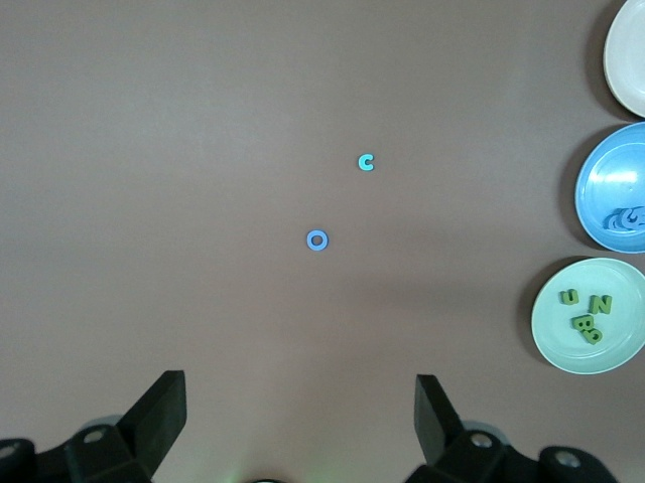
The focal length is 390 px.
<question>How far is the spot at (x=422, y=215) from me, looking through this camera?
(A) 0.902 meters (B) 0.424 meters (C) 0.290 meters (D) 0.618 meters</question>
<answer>D</answer>
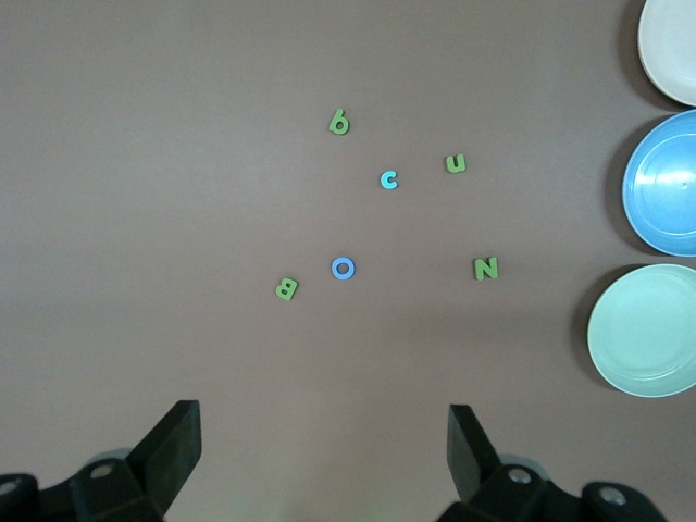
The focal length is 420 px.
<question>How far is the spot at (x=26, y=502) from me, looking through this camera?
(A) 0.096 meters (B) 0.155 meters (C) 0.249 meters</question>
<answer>A</answer>
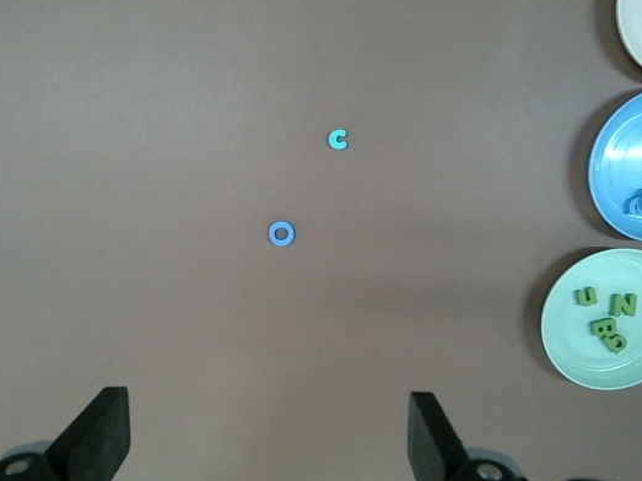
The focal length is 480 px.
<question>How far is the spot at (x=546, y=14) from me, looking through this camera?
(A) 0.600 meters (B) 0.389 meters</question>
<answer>A</answer>
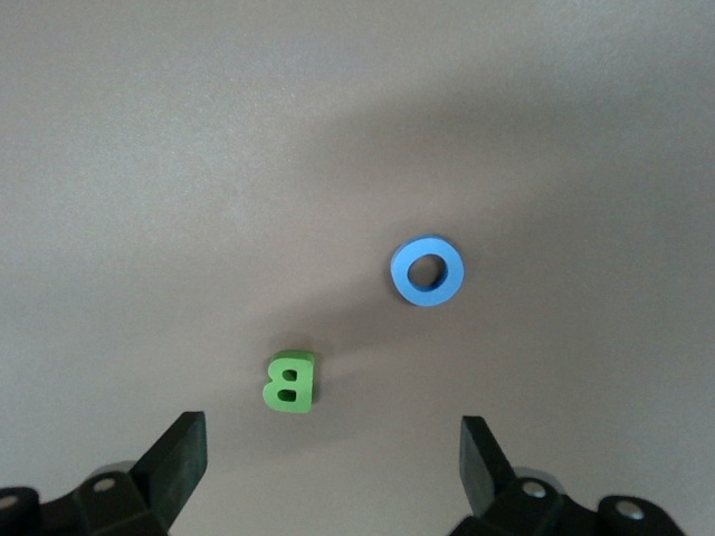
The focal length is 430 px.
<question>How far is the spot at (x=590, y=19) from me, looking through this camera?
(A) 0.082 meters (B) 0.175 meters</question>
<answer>B</answer>
